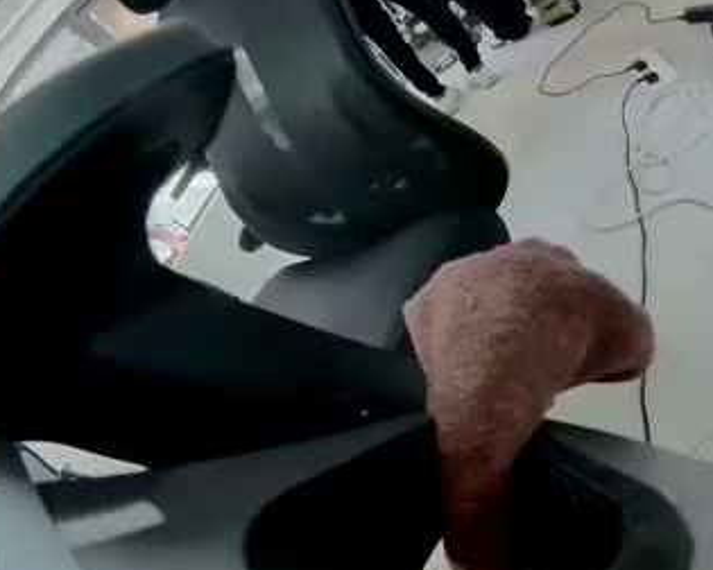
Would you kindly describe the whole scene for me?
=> The view is tilted and shows a dark office chair on a pale floor, with a pinkish cloth bunched up in front of it at the gripper. Black and white cables lie on the floor to the right, some of them plugged into a white power strip. Near the top, dark trouser legs and light-coloured shoes can be seen.
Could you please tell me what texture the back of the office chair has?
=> The chair's back has a fine mesh texture.
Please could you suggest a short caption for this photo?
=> Gripper holding a cloth near an office chair
Next: the surface at (x=705, y=245) or the pinkish cloth seen at (x=510, y=329), which is closer to the camera? Reply in plain English.
=> Checking the surface at (x=705, y=245) against the pinkish cloth seen at (x=510, y=329), the one with less depth is the pinkish cloth seen at (x=510, y=329).
